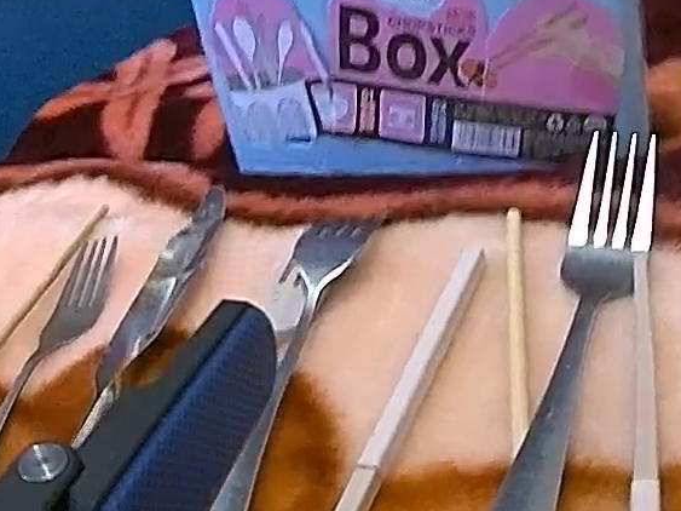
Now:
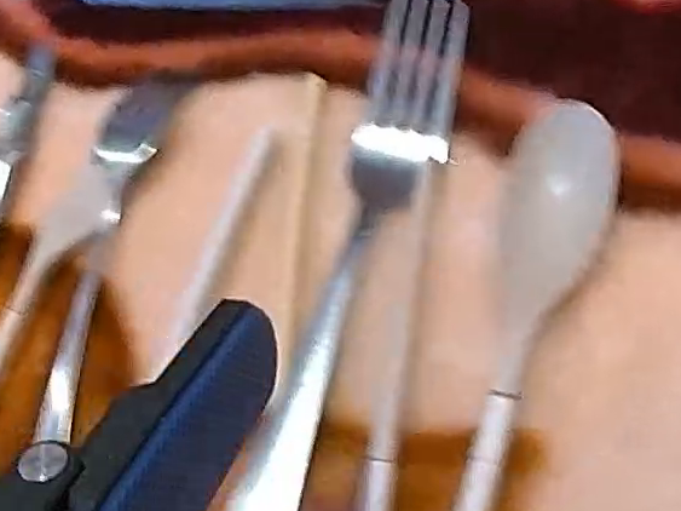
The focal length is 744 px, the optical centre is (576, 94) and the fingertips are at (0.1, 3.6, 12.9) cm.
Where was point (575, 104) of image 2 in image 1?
out of view
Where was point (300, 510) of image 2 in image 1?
out of view
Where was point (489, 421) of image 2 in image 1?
out of view
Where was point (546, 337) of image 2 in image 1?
out of view
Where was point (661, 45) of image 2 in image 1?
out of view
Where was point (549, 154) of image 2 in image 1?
out of view
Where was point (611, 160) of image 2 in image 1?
out of view
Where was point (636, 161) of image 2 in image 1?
out of view
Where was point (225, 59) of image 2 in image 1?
[412, 206]
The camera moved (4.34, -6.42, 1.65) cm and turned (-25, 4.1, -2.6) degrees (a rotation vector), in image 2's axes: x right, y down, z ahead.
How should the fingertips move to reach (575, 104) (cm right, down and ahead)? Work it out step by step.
In image 1: out of view, so can't triangulate
Depth by eye: about 19.7 cm
Right of the camera = (x - centre x) * depth / focal length = (575 - 576) * 19.7 / 744 = 0.0 cm
Down from the camera = (y - centre y) * depth / focal length = (104 - 94) * 19.7 / 744 = 0.3 cm
Offset = (right, down, depth) - fingertips = (0.0, 0.3, 19.7) - (0.1, 3.6, 12.9) = (-0.1, -3.3, 6.8) cm
Between the fingers? no
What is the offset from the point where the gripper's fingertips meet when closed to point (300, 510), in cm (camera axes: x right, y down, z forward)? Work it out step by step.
In image 1: out of view, so can't triangulate
Depth by eye: about 13.7 cm
Right of the camera: about -6.1 cm
Down from the camera: about 9.2 cm
Offset = (right, down, depth) - fingertips = (-6.1, 9.2, 13.7) - (0.1, 3.6, 12.9) = (-6.2, 5.6, 0.8) cm
Between the fingers? no
